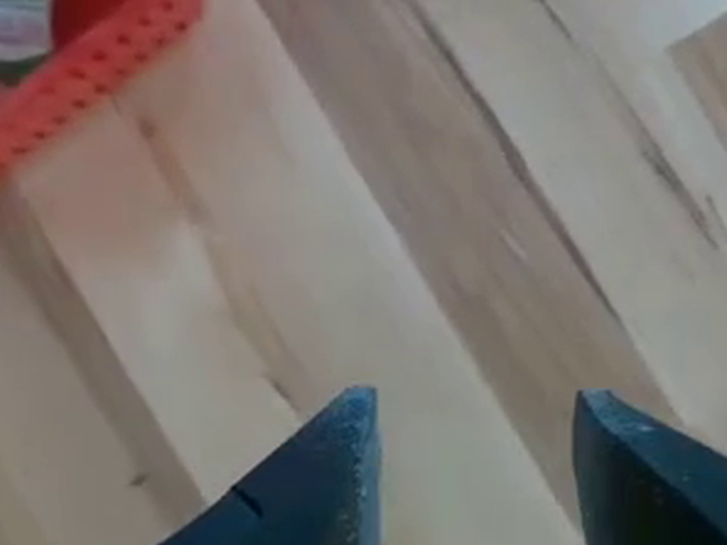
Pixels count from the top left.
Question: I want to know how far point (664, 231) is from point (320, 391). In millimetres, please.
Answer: 113 millimetres.

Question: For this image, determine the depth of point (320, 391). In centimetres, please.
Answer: 23.4 centimetres.

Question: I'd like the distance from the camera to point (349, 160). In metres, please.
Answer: 0.237 metres.

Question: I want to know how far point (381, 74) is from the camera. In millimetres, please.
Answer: 238 millimetres.

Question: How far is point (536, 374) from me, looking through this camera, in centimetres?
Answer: 23.4 centimetres.

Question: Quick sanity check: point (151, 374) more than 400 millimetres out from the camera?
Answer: No.

